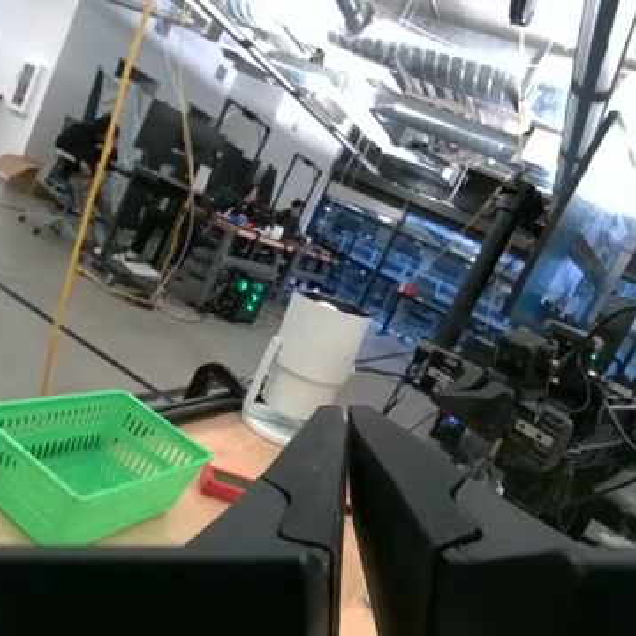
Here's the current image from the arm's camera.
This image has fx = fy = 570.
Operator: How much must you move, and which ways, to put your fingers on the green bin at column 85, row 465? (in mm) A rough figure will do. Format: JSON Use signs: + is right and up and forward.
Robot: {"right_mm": -178, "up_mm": -215, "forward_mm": 304}
